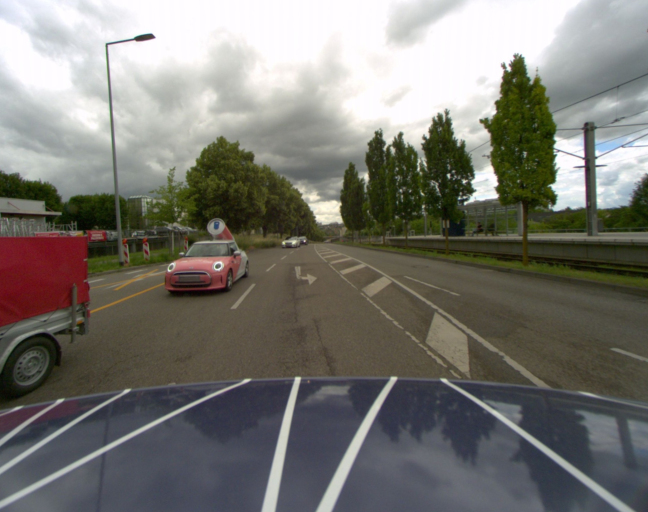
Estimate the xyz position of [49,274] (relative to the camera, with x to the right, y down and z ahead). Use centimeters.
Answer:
(-323, 22, 306)

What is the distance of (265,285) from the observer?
30.1ft

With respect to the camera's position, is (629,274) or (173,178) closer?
(629,274)

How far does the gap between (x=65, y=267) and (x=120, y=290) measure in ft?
20.6

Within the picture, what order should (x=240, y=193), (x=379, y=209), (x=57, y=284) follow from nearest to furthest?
(x=57, y=284) → (x=240, y=193) → (x=379, y=209)

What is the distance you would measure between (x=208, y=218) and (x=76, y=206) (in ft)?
203

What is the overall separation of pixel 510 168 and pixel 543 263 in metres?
5.86

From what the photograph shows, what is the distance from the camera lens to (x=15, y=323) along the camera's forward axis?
2.70 meters

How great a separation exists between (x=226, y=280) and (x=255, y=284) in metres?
2.07

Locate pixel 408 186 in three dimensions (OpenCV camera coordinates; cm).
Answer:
(608, -515, 2118)

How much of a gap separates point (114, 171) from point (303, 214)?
47782 mm

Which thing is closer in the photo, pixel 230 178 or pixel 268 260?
pixel 268 260

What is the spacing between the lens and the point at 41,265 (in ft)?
9.73

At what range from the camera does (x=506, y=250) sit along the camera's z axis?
2076cm

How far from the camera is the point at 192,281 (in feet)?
22.7

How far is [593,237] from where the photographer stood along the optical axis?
17215 millimetres

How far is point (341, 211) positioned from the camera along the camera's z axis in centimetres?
4309

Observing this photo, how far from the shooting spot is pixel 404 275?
10.9m

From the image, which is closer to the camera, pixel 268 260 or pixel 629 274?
pixel 629 274

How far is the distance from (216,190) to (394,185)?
15.1 meters

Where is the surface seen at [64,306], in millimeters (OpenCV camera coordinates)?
(-3177, 620, 3236)

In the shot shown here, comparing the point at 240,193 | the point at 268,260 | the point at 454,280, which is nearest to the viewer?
the point at 454,280

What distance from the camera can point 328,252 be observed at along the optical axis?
24.1 m
